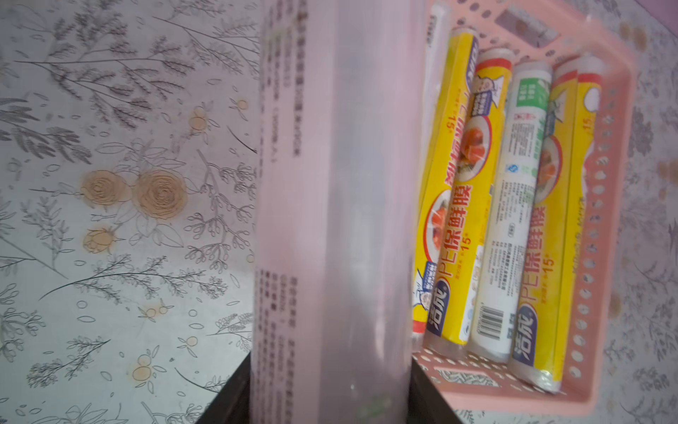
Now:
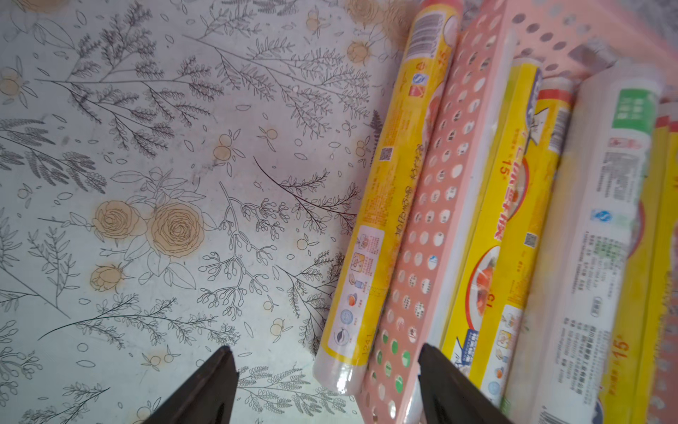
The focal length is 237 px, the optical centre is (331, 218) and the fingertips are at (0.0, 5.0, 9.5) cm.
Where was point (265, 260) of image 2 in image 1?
[245, 218]
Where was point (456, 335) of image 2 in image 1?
[417, 267]
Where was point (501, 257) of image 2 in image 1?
[451, 199]
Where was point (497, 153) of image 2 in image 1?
[443, 110]
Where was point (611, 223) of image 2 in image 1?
[518, 172]
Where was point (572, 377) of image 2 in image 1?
[498, 279]
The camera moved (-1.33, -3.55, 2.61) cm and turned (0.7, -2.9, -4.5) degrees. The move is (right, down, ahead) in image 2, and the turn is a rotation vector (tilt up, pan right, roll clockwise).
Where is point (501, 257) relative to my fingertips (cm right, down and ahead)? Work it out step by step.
Same point in image 1: (451, 199)
Lens distortion: small, but non-square pixels can throw off triangulation
Depth by eye ≈ 20.5 cm
Right of the camera ≈ 14.8 cm
Down from the camera ≈ 3.2 cm
Offset = (right, down, depth) - fingertips = (14.8, 3.2, 20.5) - (0.0, 5.0, 9.5) = (14.8, -1.8, 11.0) cm
Would closing now pinch that exact spot? no
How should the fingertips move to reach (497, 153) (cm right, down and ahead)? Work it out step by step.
Same point in image 1: (443, 110)
Lens distortion: small, but non-square pixels can throw off triangulation
Depth by eye ≈ 20.3 cm
Right of the camera ≈ 14.3 cm
Down from the camera ≈ -5.2 cm
Offset = (right, down, depth) - fingertips = (14.3, -5.2, 20.3) - (0.0, 5.0, 9.5) = (14.3, -10.2, 10.8) cm
Would closing now pinch that exact spot? no
